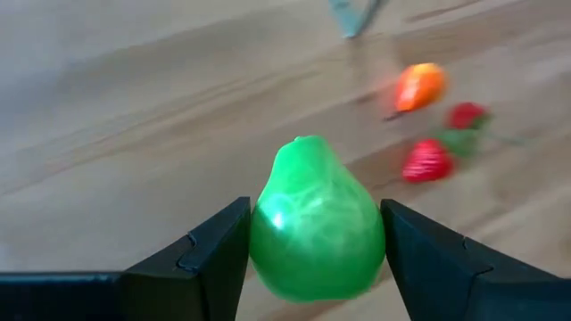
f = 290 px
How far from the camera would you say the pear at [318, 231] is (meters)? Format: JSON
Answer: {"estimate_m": 0.086}
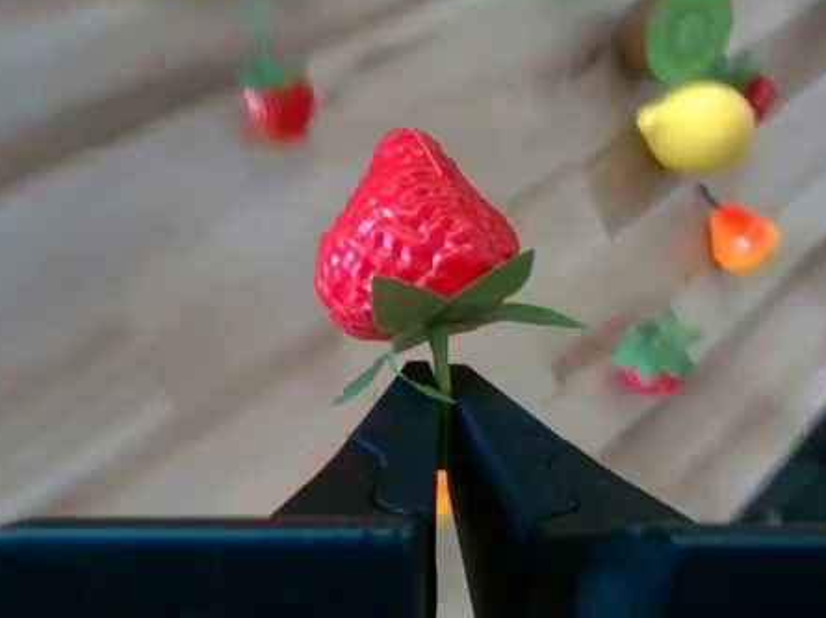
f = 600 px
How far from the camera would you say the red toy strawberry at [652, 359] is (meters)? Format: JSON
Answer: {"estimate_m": 0.272}
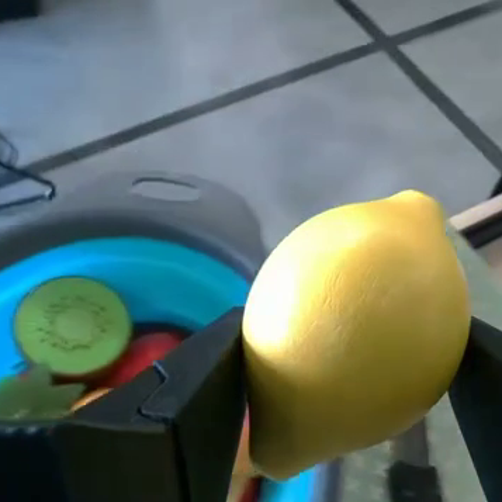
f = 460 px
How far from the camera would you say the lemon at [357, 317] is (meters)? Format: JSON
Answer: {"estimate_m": 0.077}
